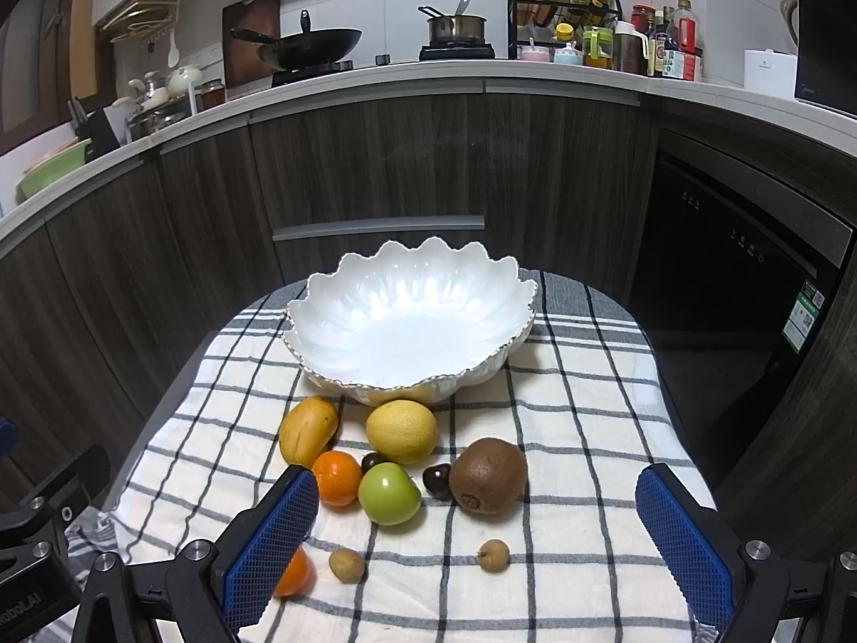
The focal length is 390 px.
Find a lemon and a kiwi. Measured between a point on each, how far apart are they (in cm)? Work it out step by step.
Lemon: pixel (399, 427), depth ≈ 30.2 cm
Kiwi: pixel (489, 470), depth ≈ 26.9 cm
Gap in the image plane ≈ 7.5 cm
Depth gap = 30.2 − 26.9 = 3.3 cm
Straight-line distance = √(gap in the image plane² + depth gap²) = √(7.5² + 3.3²) = 8.2 cm
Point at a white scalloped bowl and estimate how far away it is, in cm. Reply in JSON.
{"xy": [424, 322], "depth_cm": 47.9}
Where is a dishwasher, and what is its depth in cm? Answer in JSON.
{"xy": [740, 260], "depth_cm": 47.7}
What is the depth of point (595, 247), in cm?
94.2
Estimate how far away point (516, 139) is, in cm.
77.3
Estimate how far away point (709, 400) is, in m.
0.601
